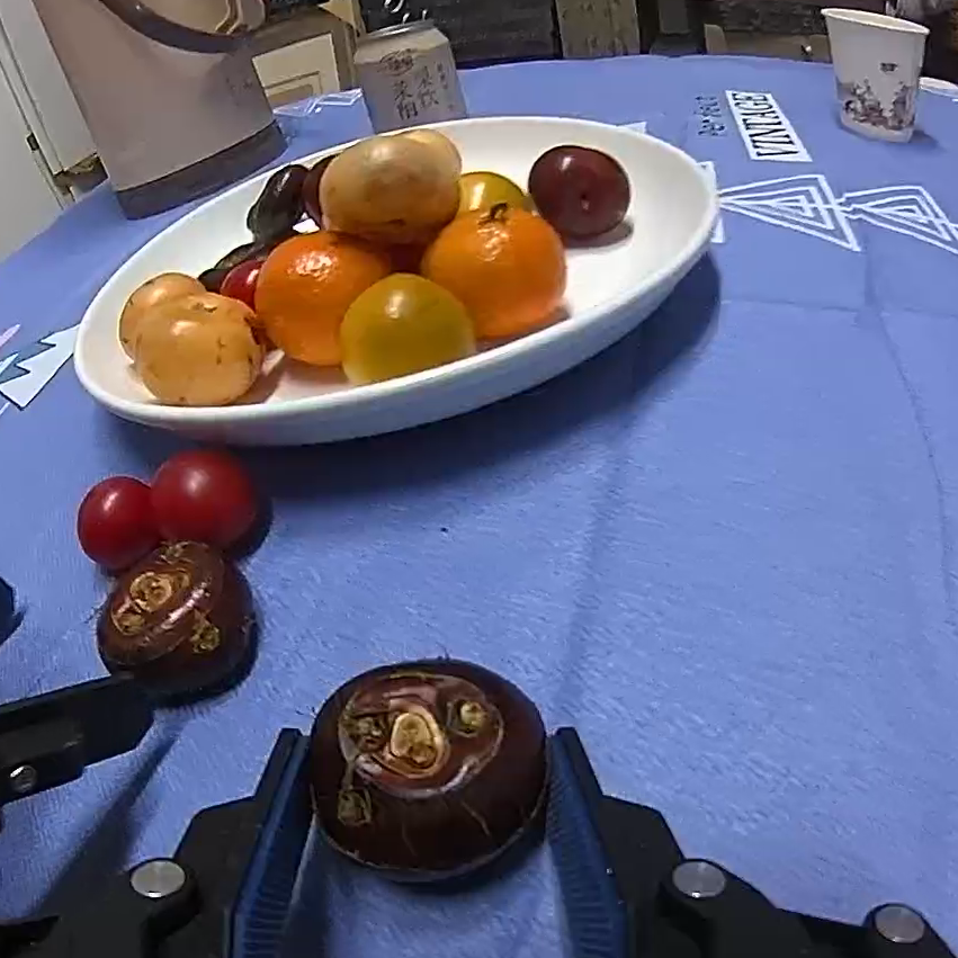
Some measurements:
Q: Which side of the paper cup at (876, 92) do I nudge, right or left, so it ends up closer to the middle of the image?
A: right
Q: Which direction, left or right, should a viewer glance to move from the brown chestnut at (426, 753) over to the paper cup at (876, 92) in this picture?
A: right
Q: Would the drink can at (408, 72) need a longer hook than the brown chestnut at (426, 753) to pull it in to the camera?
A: yes
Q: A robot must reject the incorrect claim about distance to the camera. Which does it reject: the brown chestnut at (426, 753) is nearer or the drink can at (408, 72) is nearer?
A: the drink can is nearer
